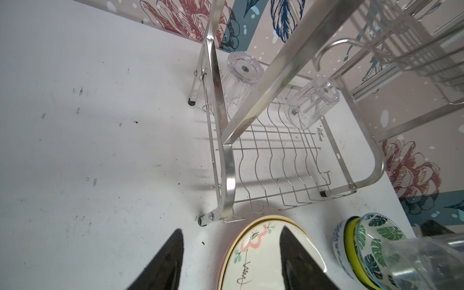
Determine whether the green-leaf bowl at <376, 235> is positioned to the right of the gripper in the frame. yes
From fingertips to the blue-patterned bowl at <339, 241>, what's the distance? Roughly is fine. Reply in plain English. The fingertips are 338 millimeters from the blue-patterned bowl at <339, 241>.
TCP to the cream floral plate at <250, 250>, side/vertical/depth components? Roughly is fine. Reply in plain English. Roughly 33 millimeters to the right, 174 millimeters down and 97 millimeters forward.
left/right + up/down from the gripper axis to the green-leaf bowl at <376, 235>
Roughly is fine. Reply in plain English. To center the green-leaf bowl at <376, 235> on the tool axis, the gripper moves 305 millimeters to the right and 228 millimeters down.
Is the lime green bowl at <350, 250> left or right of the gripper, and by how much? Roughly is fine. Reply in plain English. That's 219 millimeters to the right.
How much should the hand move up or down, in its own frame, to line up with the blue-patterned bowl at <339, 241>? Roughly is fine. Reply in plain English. The up/down move of the end effector in its own frame that lines it up with the blue-patterned bowl at <339, 241> is 220 millimeters down.
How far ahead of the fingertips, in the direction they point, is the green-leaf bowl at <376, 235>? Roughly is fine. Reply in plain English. 155 millimeters more.
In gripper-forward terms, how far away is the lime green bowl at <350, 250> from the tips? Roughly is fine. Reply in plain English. The lime green bowl at <350, 250>: 118 millimeters.
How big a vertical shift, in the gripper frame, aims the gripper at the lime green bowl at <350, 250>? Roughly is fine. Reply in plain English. I'd say 213 millimeters down.
